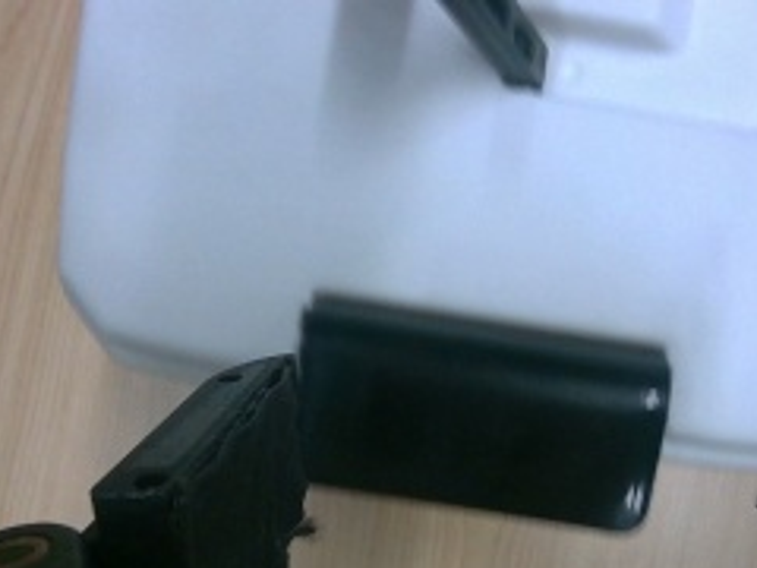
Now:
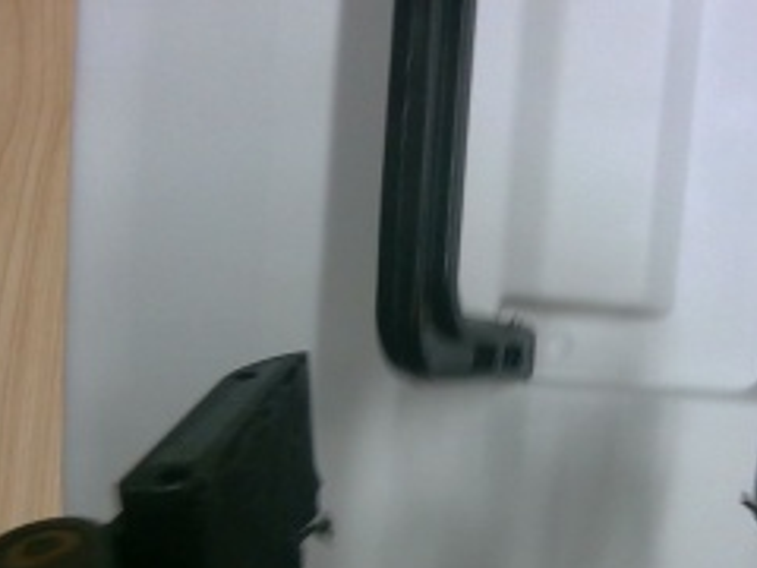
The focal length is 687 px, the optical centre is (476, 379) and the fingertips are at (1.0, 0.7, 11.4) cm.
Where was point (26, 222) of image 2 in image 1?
[53, 59]
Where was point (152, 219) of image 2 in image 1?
out of view
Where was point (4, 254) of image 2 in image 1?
[28, 88]
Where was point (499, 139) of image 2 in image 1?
out of view
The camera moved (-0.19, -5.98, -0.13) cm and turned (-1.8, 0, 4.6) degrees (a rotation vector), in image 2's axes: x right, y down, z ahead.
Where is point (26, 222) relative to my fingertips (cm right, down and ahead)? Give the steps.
Match in image 1: (53, 59)
Lens distortion: small
Without the rotation = (53, 59) rotated by (1.8, 0, -4.6) degrees = (21, 68)
Shift in y = 68 − 222 = -154 px
Pixels from centre = 68 − 379 = -311 px
Depth = (focal length × move down − pixels from centre × move ahead) / shift = (687 × (-5.98) − (-311) × (-0.13)) / (-154) = (-4108.26 − 40.43) / (-154) = -4148.69 / (-154) = 26.9 cm
Right of the camera ≈ -17.8 cm
Down from the camera ≈ -6.2 cm
Offset = (right, down, depth) − fingertips = (-17.8, -6.2, 26.9) − (1.0, 0.7, 11.4) = (-18.8, -6.9, 15.5) cm
Would the fingertips close on that exact spot? no
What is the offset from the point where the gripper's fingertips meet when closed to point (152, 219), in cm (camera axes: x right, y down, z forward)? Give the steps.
Match in image 1: out of view, so can't triangulate
Depth ≈ 12.5 cm
Right of the camera = (x − centre x) × depth / focal length = (152 − 476) × 12.5 / 687 = -5.9 cm
Down from the camera = (y − centre y) × depth / focal length = (219 − 379) × 12.5 / 687 = -2.9 cm
Offset = (right, down, depth) − fingertips = (-5.9, -2.9, 12.5) − (1.0, 0.7, 11.4) = (-6.9, -3.6, 1.1) cm
Would the fingertips close on that exact spot? no
